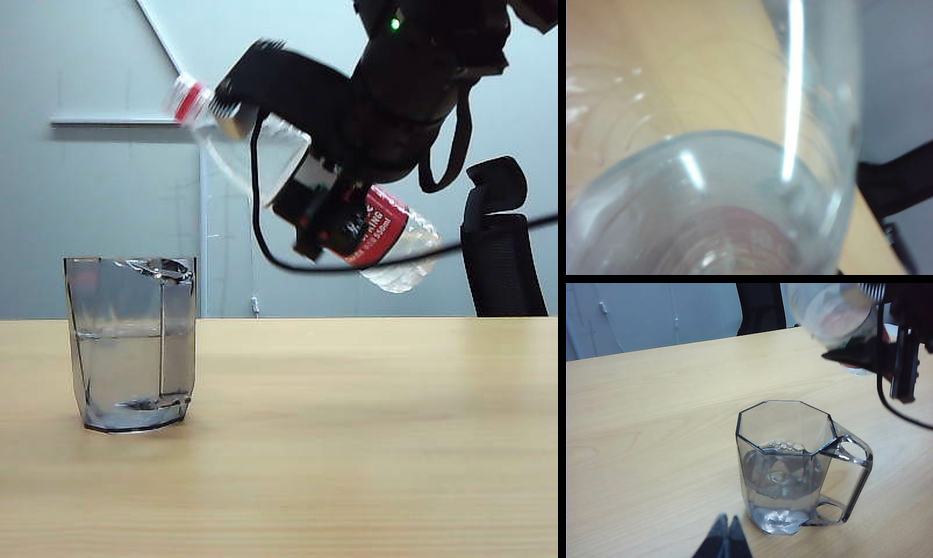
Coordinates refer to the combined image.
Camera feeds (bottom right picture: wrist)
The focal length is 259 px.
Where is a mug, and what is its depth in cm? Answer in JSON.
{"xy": [795, 466], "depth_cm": 18.6}
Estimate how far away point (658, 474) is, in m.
0.304
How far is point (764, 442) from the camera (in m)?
0.249
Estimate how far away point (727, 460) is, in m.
0.324
